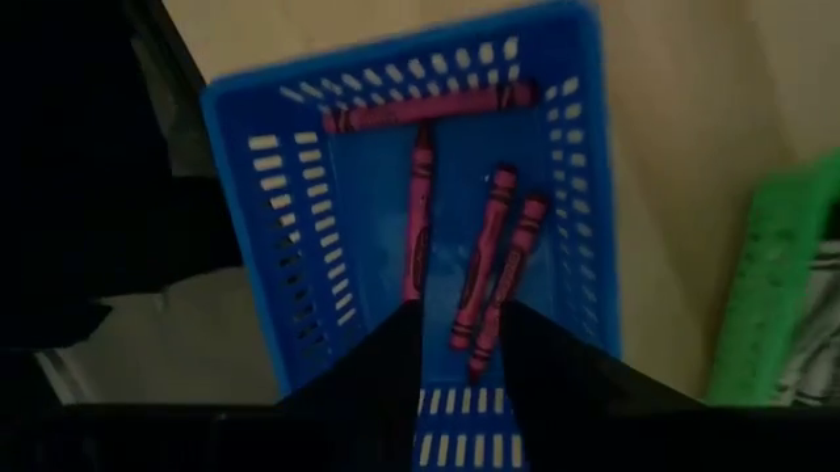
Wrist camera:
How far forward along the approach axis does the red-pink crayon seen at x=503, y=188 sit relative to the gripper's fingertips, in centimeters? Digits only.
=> 6.5
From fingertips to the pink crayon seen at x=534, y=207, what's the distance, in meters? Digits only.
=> 0.068
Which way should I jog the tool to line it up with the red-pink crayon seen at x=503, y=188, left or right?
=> right
